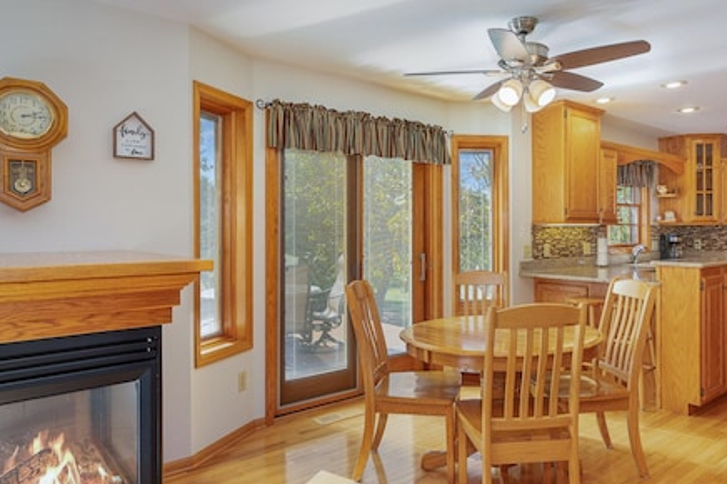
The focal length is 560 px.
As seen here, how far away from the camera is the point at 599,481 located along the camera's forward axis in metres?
2.81

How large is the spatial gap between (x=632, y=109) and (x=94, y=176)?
174 inches

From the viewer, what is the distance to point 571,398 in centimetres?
231

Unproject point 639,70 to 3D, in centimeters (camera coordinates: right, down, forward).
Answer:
(193, -120, 370)

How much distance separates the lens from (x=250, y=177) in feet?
12.1

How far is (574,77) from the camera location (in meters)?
3.02

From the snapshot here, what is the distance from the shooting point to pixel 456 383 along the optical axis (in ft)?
10.1

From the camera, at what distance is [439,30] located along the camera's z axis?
119 inches

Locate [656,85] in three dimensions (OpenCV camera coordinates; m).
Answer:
(2.27, -1.21, 4.09)

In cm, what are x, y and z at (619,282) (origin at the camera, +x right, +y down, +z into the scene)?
(148, 24, 311)

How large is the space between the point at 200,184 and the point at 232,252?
1.58ft

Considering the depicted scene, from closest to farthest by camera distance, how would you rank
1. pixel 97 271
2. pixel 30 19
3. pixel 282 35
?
1. pixel 97 271
2. pixel 30 19
3. pixel 282 35

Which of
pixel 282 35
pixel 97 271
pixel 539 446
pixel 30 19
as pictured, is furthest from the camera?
pixel 282 35

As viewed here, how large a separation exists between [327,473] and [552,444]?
50.9 inches

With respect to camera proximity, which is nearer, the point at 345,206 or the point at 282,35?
the point at 282,35

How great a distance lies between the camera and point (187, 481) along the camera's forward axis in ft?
10.1

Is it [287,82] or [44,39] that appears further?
[287,82]

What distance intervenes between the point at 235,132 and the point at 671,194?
5309 mm

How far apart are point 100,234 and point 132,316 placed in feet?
3.41

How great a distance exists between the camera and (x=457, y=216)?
4.68 meters

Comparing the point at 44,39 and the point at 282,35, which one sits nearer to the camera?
the point at 44,39

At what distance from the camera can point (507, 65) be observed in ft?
9.58

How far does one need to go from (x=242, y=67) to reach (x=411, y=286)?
2.13 metres
